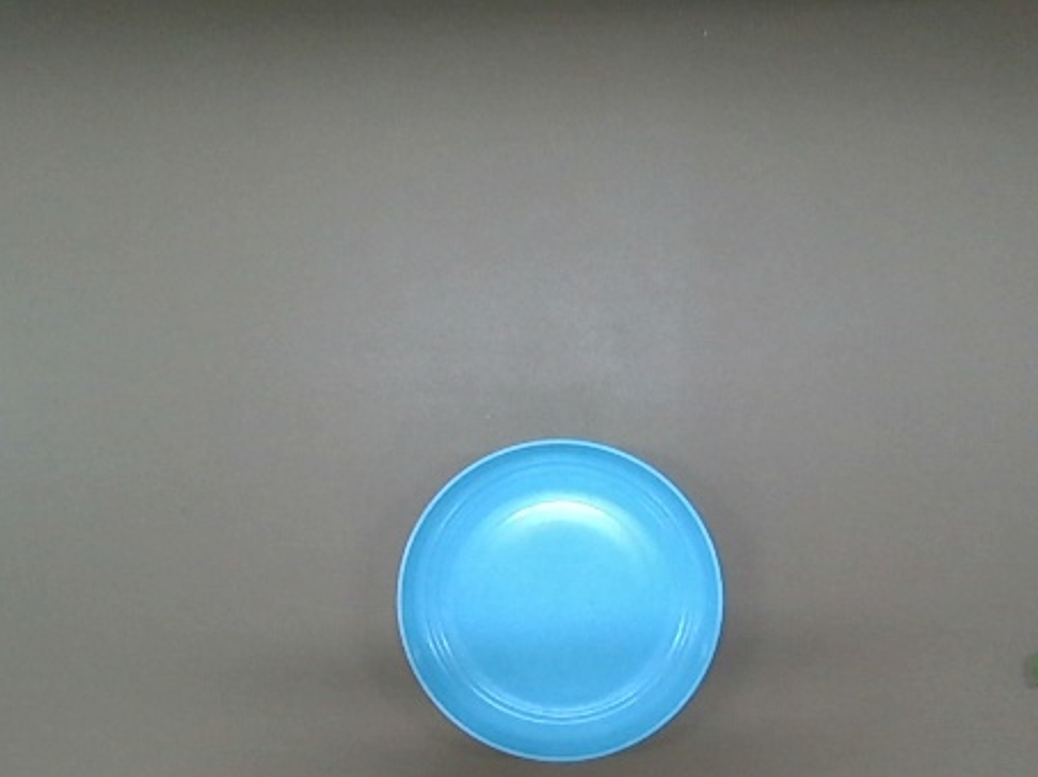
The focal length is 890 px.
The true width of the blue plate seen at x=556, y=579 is 19.6 cm.
